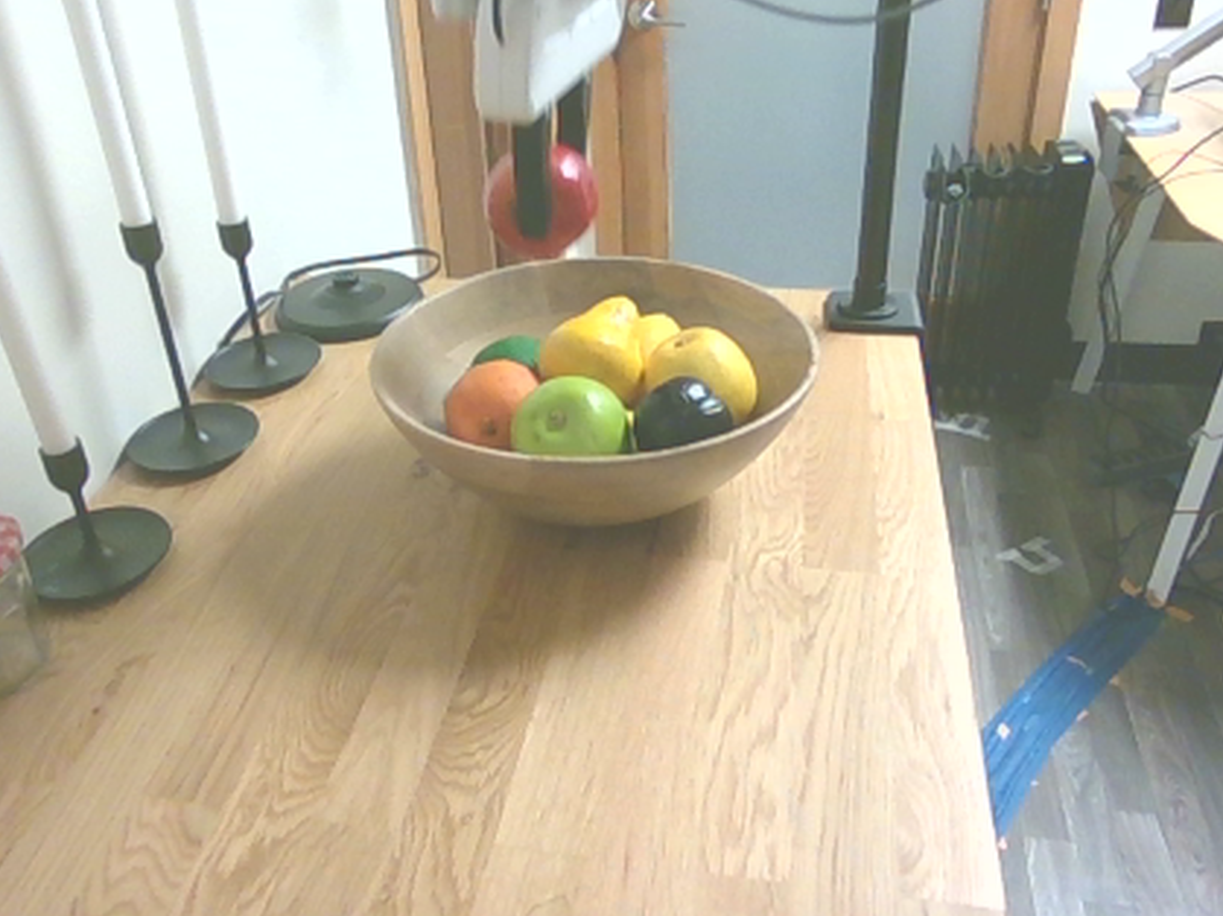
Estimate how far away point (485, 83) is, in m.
0.671
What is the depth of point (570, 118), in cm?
80.1
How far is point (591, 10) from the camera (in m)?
0.745
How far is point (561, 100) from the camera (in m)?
0.796
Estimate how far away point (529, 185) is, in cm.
76.5
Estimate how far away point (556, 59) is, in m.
0.699
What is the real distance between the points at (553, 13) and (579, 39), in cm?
5.9
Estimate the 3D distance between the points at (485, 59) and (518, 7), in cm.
3.6
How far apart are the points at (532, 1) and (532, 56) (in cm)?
3.1
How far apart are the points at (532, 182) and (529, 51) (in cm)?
12.2
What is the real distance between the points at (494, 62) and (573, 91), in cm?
14.1
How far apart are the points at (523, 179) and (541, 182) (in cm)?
1.2
